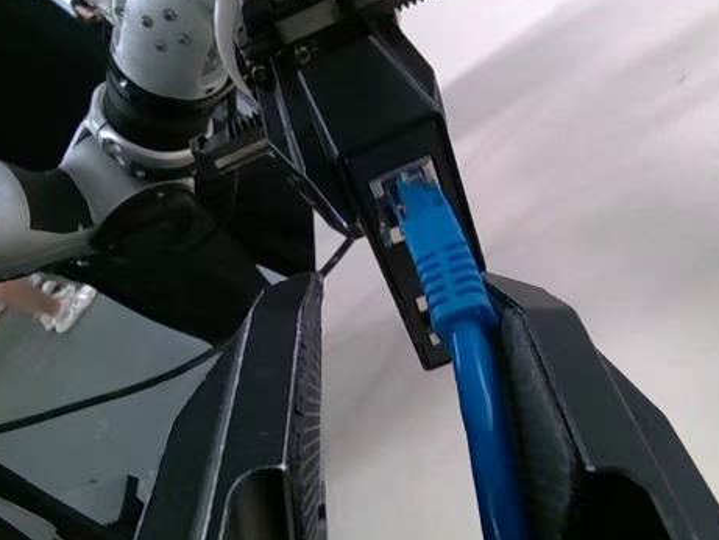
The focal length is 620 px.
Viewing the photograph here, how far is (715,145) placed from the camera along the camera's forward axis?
10.48 inches

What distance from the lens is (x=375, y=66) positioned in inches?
5.55

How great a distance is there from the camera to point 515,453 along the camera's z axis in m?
0.07

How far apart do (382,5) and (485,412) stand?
0.13 metres

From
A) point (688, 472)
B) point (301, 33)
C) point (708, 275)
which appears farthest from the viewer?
point (708, 275)

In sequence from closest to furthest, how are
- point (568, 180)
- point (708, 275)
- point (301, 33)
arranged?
point (301, 33)
point (708, 275)
point (568, 180)

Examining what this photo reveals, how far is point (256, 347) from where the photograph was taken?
0.07 m

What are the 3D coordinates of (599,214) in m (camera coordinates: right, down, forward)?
(0.112, -0.026, 0.288)

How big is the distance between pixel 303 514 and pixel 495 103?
0.37 m

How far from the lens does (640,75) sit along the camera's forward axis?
32.2 cm

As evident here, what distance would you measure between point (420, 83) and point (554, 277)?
6.78 inches

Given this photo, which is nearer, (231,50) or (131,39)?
(231,50)

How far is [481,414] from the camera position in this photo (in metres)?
0.07

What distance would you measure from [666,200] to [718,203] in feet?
0.07

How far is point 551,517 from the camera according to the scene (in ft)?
0.21

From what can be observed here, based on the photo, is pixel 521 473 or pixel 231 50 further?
pixel 231 50

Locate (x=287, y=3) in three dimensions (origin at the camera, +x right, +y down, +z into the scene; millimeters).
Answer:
(-19, -72, 163)

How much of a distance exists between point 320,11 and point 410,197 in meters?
0.08

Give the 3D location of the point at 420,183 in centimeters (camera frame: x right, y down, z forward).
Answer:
(1.1, -1.6, 11.6)

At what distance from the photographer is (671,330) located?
0.23 m

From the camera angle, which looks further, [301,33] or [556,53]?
[556,53]

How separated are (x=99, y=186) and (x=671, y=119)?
287 mm

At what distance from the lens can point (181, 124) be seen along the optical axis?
1.001ft
